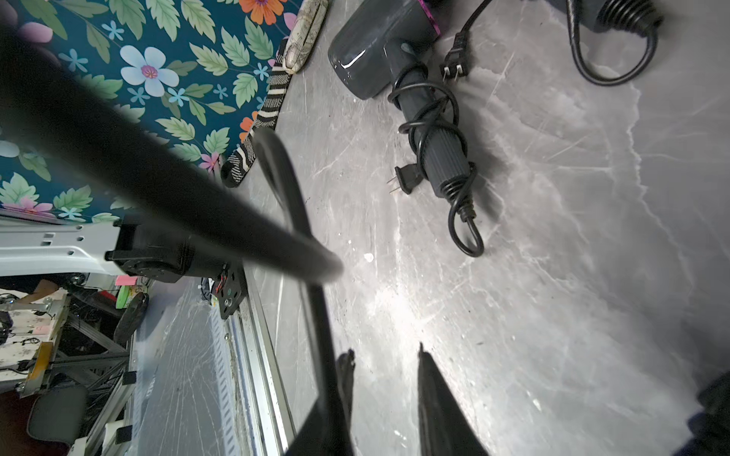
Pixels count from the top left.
How far should the end effector advance along its axis to be level with the plug at <409, 176> (cm)? approx. 18.4 cm
Looking at the gripper, is the plug at <409, 176> off to its left or its right? right
